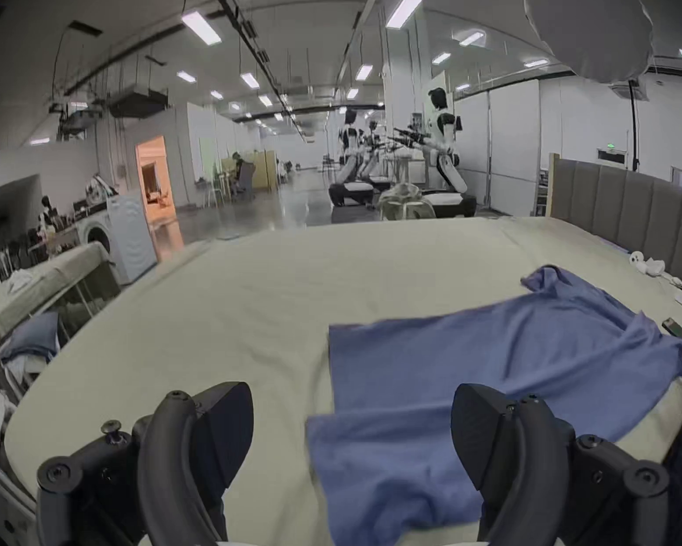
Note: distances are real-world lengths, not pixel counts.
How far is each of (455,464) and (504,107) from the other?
3714 mm

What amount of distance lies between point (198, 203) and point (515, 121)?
741.7 cm

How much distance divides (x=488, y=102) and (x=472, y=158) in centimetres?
98.3

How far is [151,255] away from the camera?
2249 millimetres

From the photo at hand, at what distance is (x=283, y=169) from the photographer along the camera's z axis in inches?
283.31

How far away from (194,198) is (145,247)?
4909mm

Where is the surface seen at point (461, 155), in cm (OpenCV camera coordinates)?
(204.4, -201.3, 364.1)

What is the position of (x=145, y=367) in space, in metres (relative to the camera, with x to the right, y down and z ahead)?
(-0.360, 0.170, 0.345)

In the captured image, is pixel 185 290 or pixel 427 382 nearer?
pixel 427 382

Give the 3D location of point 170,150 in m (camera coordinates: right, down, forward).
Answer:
(-4.832, -3.442, 5.441)

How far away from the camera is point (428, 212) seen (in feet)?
5.21

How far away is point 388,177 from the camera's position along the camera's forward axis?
16.944ft

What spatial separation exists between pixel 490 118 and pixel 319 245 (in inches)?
136.99

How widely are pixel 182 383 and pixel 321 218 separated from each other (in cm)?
332.9

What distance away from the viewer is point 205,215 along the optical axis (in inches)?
201.55

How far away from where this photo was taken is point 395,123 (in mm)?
5268

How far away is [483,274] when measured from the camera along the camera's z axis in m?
0.56

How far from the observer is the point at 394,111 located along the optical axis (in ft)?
16.90

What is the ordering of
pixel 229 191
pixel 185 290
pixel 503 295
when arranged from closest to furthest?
pixel 503 295, pixel 185 290, pixel 229 191

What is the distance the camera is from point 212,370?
34.5 cm

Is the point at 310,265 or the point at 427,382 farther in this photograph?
the point at 310,265

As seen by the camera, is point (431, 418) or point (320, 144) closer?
point (431, 418)

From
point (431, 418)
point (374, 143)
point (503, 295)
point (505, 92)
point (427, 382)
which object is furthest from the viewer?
point (374, 143)
